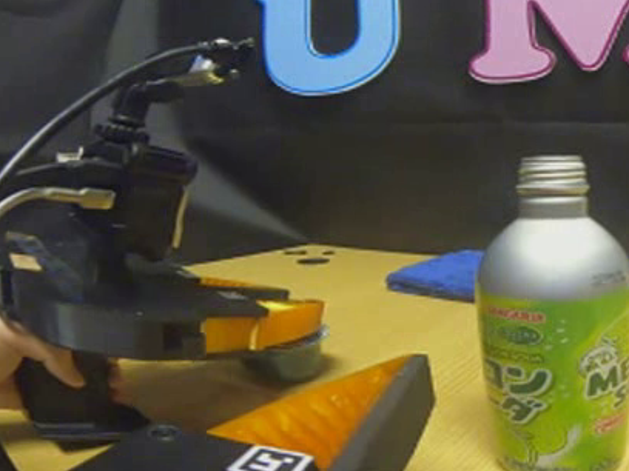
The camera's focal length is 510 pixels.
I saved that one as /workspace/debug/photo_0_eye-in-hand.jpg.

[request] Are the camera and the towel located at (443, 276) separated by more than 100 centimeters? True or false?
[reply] False
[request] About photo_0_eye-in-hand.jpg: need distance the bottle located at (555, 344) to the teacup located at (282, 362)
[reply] 22.9 centimeters
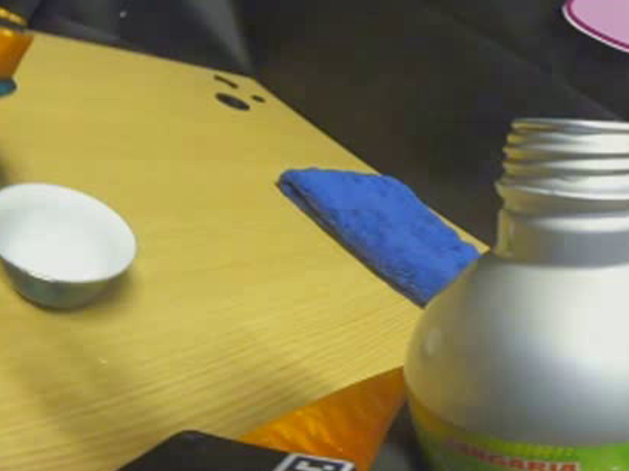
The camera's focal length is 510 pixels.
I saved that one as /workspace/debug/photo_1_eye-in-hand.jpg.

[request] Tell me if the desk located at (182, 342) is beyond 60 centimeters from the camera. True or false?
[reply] False
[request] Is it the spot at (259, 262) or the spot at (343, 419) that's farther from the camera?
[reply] The spot at (259, 262)
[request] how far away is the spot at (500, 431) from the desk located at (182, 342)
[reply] 21.7 centimeters
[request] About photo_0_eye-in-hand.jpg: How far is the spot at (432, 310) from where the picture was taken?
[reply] 53.4 centimeters
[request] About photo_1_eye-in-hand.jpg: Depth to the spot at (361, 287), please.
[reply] 38.7 centimeters
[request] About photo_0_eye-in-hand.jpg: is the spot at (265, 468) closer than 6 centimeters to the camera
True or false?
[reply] False
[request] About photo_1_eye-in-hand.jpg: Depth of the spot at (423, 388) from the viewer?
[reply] 9.3 centimeters
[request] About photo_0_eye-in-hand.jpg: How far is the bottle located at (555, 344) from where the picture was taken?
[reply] 16.6 centimeters
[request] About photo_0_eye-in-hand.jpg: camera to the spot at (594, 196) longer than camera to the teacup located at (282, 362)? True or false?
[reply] True
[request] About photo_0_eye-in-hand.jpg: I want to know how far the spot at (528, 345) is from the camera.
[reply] 17.2 centimeters
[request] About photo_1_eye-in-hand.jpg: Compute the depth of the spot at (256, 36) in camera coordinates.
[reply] 65.2 centimeters
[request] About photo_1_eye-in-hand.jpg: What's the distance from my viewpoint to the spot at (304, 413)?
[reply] 11.8 centimeters
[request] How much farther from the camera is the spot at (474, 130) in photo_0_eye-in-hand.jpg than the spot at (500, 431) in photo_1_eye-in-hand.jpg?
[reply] 56.9 centimeters
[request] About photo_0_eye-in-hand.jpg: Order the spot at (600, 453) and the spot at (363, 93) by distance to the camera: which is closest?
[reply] The spot at (600, 453)
